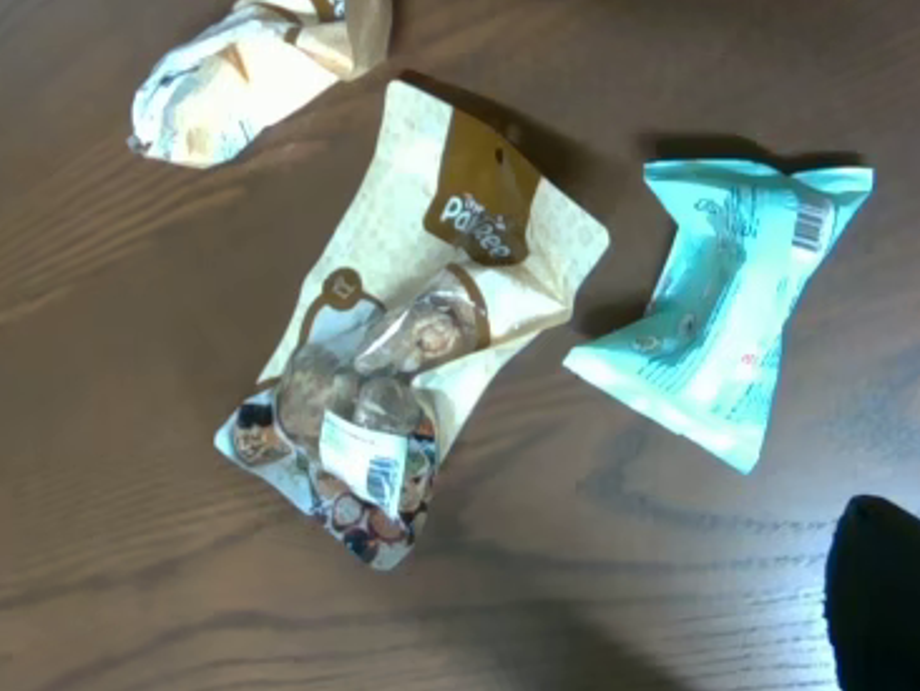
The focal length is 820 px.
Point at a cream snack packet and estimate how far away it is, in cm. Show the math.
Pixel: (466, 250)
Edge pixels: (314, 519), (509, 144)
Span in the image = sqrt((509 - 314)^2 + (519 - 144)^2) = 423 px
Real span ≈ 20.8 cm
Distance from the camera = focal length * real span / span in the image = 820 * 20.8 / 423 = 40.3 cm
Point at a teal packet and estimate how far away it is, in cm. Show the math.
Pixel: (690, 365)
Edge pixels: (657, 419), (763, 167)
Span in the image = sqrt((763 - 657)^2 + (419 - 167)^2) = 273 px
Real span ≈ 11.1 cm
Distance from the camera = focal length * real span / span in the image = 820 * 11.1 / 273 = 33.3 cm
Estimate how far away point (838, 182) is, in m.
0.321
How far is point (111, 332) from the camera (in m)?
0.536
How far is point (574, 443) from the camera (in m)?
0.387
